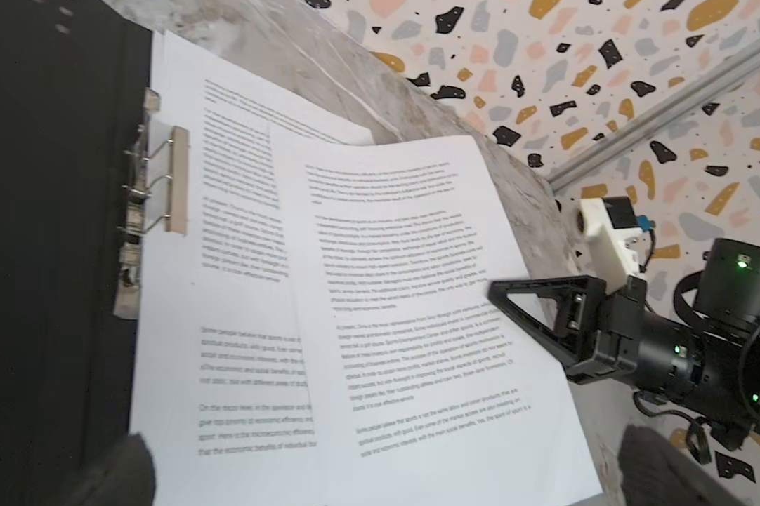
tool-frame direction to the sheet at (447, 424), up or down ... down
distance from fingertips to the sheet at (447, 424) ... 272 mm
